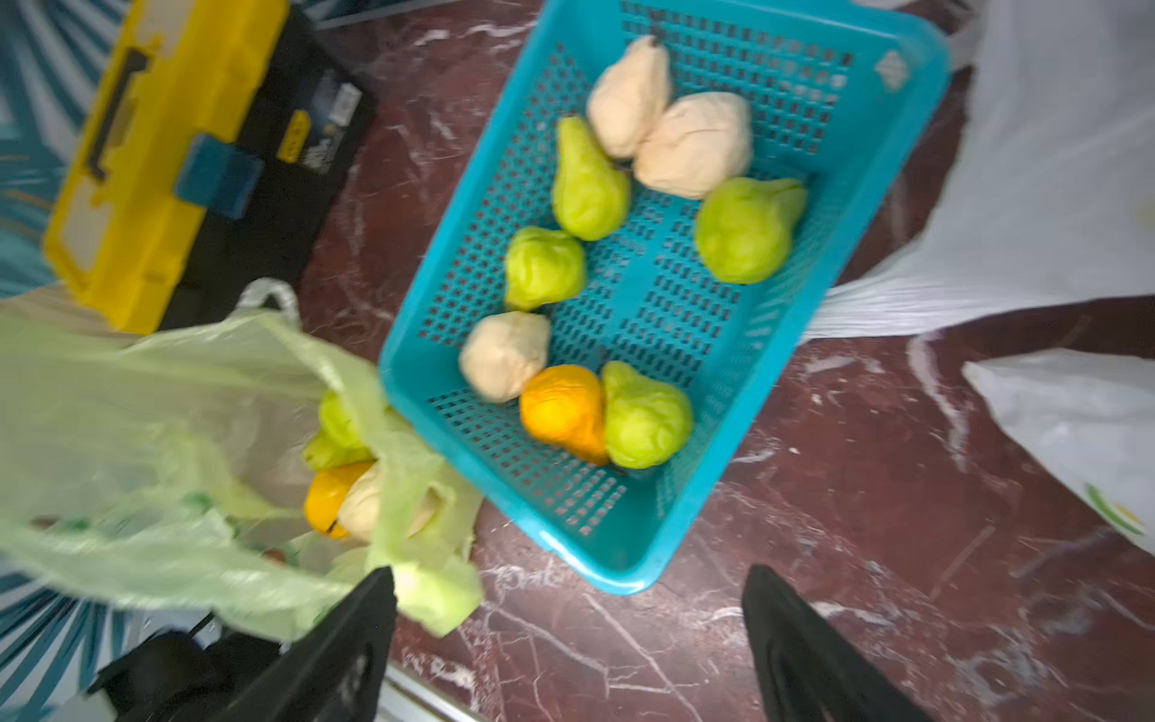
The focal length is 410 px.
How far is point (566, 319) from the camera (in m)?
0.39
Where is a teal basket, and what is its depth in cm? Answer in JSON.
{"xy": [840, 71], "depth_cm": 25.2}
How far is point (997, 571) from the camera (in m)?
0.26
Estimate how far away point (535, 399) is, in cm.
32.8
